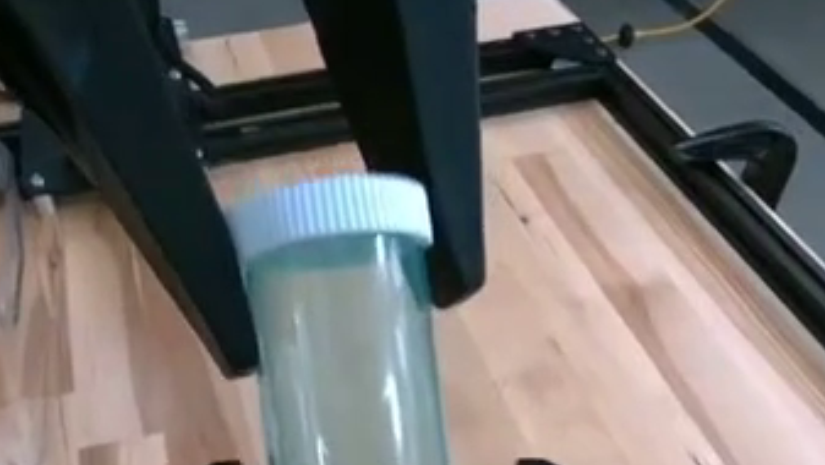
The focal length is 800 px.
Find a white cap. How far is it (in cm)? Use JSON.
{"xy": [351, 204], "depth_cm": 10.5}
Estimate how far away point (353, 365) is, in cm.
10.6
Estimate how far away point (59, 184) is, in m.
0.534
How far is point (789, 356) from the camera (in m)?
0.437
